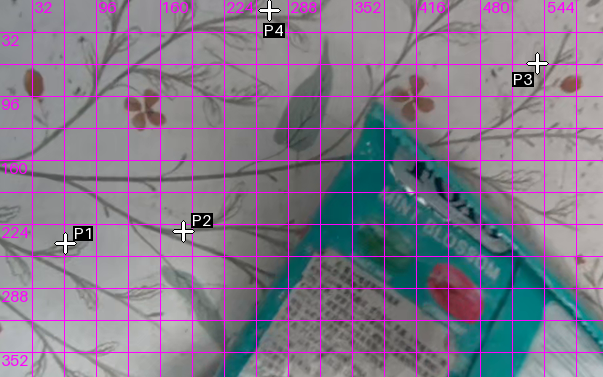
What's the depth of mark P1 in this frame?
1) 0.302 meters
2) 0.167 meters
2) 0.167 meters
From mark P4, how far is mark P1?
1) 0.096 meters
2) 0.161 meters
1) 0.096 meters
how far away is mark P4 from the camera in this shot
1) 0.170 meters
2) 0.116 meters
1) 0.170 meters
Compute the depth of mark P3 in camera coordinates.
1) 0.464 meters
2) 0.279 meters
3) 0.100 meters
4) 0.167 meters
4) 0.167 meters
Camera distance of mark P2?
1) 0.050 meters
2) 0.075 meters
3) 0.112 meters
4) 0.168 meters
4) 0.168 meters
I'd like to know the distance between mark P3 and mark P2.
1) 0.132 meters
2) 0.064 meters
1) 0.132 meters
